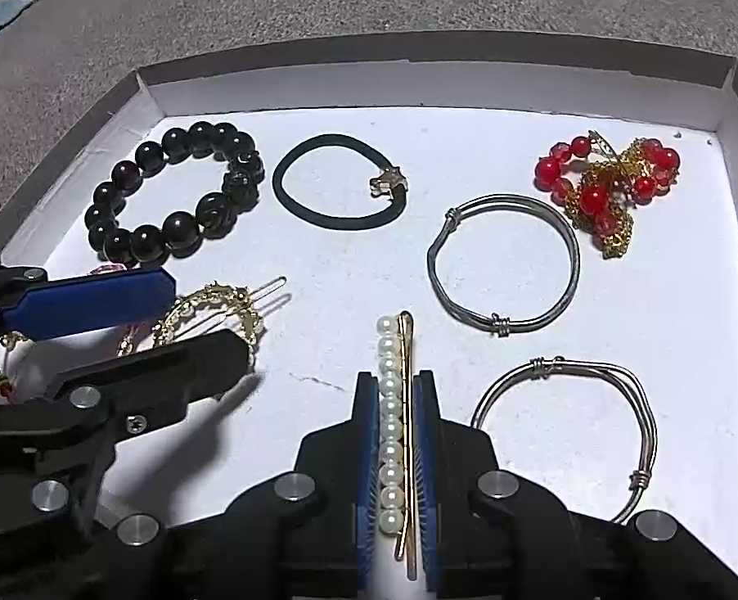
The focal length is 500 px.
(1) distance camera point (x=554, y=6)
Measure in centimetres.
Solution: Roughly 23.2 cm from the viewpoint.
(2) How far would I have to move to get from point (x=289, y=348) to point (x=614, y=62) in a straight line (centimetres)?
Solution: roughly 15.2 cm
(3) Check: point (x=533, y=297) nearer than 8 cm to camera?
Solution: nope
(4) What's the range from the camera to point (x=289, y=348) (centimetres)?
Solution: Its depth is about 15.1 cm.
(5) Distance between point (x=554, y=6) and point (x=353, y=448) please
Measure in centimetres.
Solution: It comes to 25.8 cm.
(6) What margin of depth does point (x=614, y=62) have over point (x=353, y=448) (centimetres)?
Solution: Close to 6.0 cm.
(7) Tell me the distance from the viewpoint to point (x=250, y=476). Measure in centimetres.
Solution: Close to 13.0 cm.
